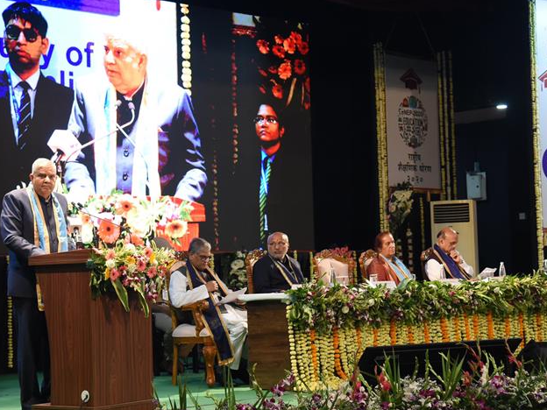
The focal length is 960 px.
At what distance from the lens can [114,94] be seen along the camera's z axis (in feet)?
27.7

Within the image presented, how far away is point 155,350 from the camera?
8204 mm

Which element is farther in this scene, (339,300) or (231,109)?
(231,109)

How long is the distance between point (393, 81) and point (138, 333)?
6.70m

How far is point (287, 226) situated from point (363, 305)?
138 inches

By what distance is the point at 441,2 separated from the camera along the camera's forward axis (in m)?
10.1

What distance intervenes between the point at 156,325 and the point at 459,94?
609cm

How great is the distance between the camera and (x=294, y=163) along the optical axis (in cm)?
969

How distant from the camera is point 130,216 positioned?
8430 millimetres

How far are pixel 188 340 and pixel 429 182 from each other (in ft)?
15.4

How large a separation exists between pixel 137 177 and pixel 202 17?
1.71 metres

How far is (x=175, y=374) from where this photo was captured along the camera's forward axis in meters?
7.03

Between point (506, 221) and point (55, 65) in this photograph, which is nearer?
point (55, 65)

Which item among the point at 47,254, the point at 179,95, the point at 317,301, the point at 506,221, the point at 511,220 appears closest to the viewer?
the point at 47,254

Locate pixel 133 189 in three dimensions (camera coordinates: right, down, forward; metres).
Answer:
(-1.23, -0.13, 8.45)

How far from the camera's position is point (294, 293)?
5982 millimetres

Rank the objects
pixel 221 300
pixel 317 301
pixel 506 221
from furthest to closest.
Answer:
pixel 506 221 → pixel 221 300 → pixel 317 301

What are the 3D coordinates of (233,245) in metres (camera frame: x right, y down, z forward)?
(-0.38, 0.39, 9.11)

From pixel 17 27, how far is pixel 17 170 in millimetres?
1174

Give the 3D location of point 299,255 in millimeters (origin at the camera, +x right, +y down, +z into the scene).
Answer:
(257, 501, 9566)

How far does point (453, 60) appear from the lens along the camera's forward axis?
12.1 metres

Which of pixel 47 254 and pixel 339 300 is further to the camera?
pixel 339 300

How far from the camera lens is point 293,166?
31.7 feet
